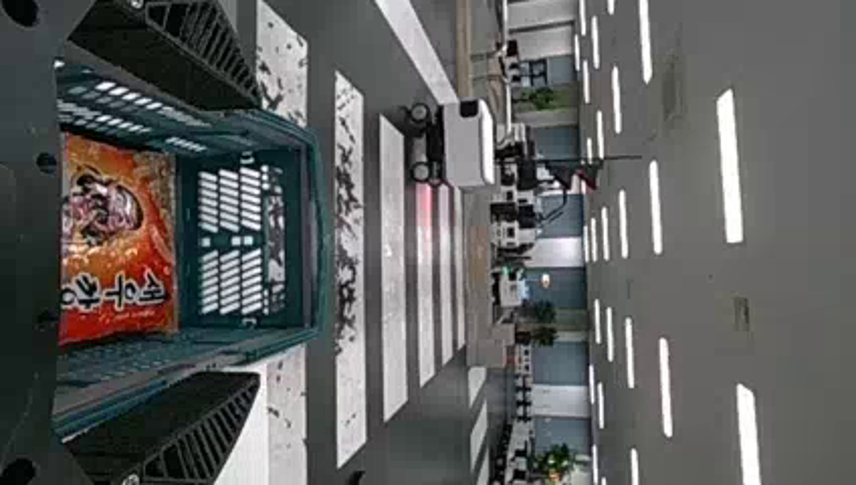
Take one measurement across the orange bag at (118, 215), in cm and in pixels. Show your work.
True size ≈ 15.5 cm
Endpoints: (118, 146), (118, 334)
Size in pixels = 334 − 146 = 188 px
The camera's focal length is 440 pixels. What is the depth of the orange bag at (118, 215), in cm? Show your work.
Depth = focal length × true size / size in pixels = 440 × 15.5 / 188 = 36.3 cm
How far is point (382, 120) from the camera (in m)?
3.304
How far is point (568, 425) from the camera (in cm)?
1381.9
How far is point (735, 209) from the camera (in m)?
3.530
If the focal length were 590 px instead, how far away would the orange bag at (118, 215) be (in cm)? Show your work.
Depth = focal length × true size / size in pixels = 590 × 15.5 / 188 = 48.6 cm
